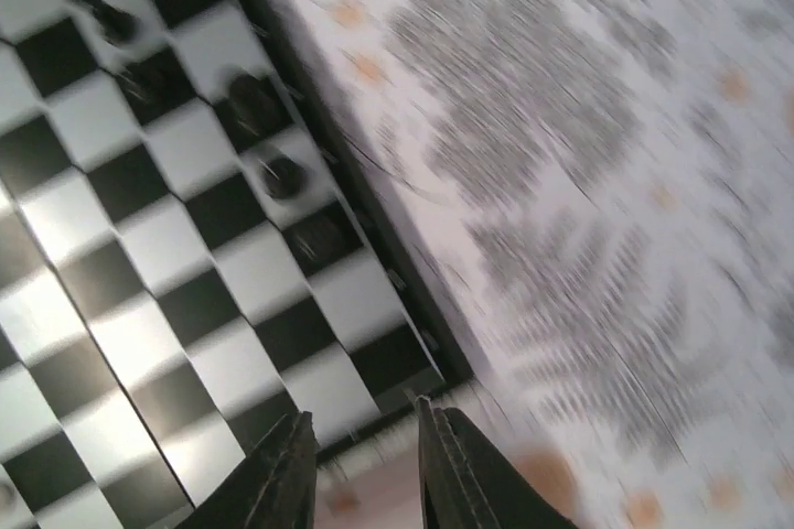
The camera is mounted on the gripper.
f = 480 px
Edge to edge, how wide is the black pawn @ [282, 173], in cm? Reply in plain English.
To grasp the black pawn @ [282, 173], the gripper must open about 1.8 cm.
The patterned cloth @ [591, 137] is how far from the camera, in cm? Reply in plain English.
The patterned cloth @ [591, 137] appears at a camera distance of 23.1 cm.
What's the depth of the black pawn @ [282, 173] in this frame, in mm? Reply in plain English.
Seen from the camera, the black pawn @ [282, 173] lies at a depth of 209 mm.
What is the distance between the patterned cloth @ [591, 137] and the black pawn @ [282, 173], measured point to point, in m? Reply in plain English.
The vector from the patterned cloth @ [591, 137] to the black pawn @ [282, 173] has a length of 0.151 m.
